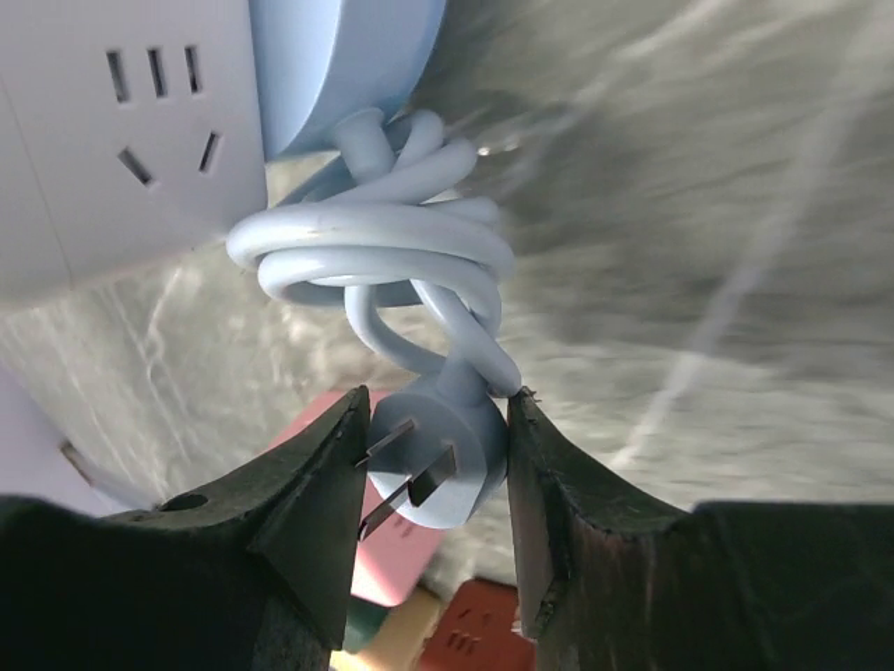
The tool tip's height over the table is 39 mm.
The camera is 123 mm above the table.
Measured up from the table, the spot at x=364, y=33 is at 37 mm.
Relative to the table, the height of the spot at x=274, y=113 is 48 mm.
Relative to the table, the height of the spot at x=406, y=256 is 51 mm.
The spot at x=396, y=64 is 28 mm above the table.
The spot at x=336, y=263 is 60 mm above the table.
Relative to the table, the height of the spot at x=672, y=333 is 0 mm.
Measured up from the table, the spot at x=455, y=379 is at 48 mm.
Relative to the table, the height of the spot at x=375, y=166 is 37 mm.
